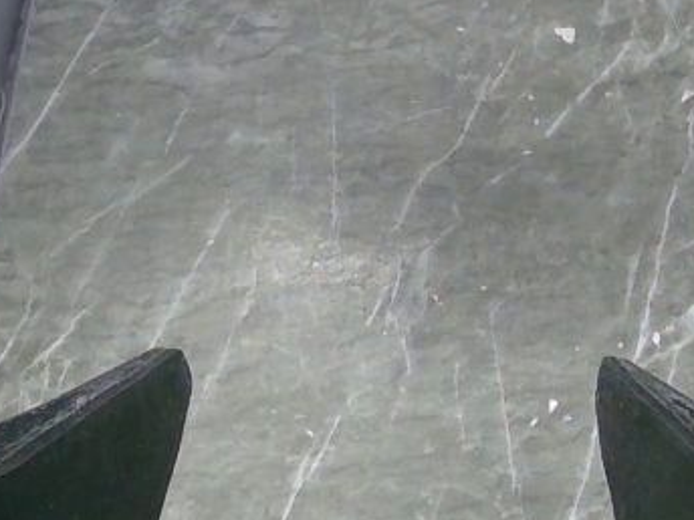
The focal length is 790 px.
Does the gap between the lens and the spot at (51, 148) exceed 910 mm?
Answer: no
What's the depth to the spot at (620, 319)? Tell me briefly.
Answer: Roughly 412 mm from the viewpoint.
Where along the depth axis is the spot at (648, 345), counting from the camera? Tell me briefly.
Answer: It's about 406 mm away.
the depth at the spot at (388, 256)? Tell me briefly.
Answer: About 432 mm from the camera.
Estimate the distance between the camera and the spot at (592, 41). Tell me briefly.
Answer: Somewhere near 462 mm.
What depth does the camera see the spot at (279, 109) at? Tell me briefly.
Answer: It's about 463 mm away.
